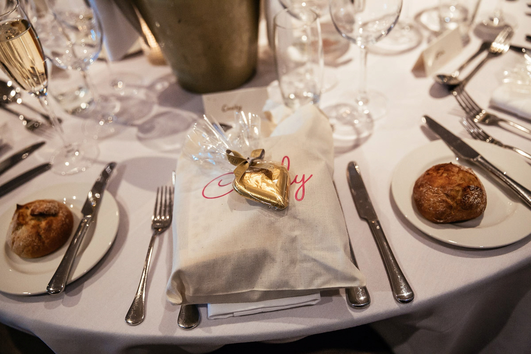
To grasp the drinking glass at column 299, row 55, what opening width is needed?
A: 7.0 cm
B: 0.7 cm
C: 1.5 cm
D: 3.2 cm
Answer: A
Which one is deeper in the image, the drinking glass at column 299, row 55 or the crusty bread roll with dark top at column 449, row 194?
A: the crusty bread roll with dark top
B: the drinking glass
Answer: B
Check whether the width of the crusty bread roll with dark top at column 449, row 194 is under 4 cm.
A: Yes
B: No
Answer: B
